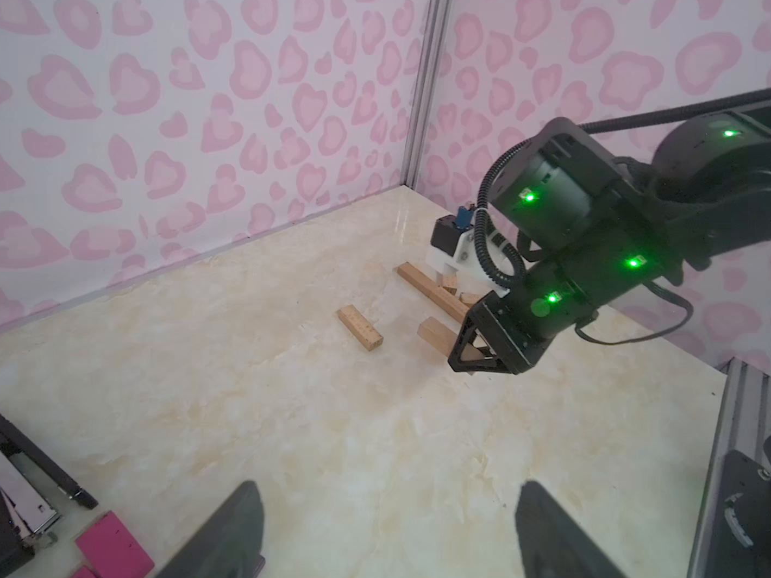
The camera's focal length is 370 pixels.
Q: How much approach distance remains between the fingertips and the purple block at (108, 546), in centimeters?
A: 11.7 cm
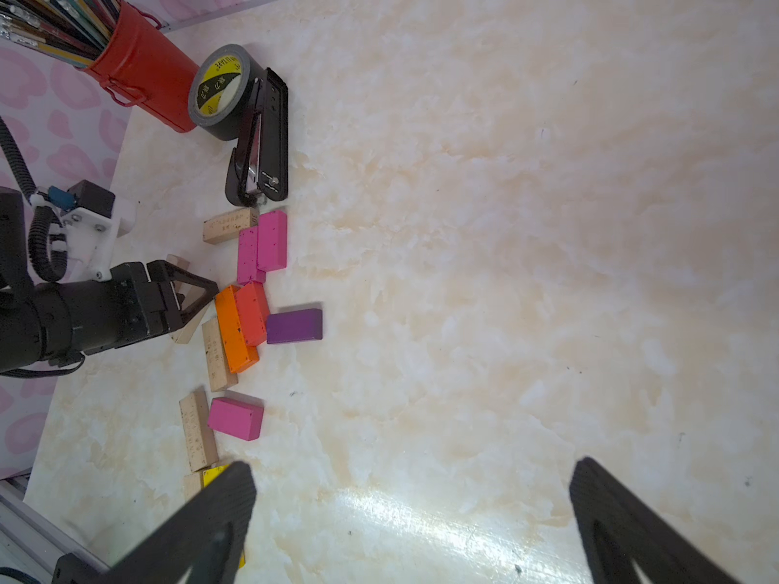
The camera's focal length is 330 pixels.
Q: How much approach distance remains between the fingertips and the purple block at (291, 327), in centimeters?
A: 21.9 cm
